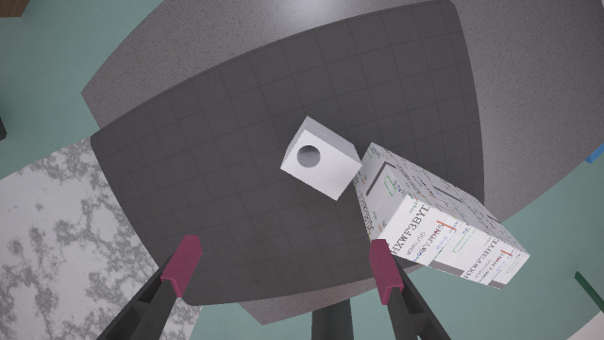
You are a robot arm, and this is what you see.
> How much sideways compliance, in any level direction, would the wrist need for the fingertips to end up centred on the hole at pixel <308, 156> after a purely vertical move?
Approx. 0.9 cm
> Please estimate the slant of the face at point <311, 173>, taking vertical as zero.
Approx. 90°
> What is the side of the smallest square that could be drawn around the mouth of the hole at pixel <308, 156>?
Approx. 2.2 cm
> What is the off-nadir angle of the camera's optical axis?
Approx. 22°
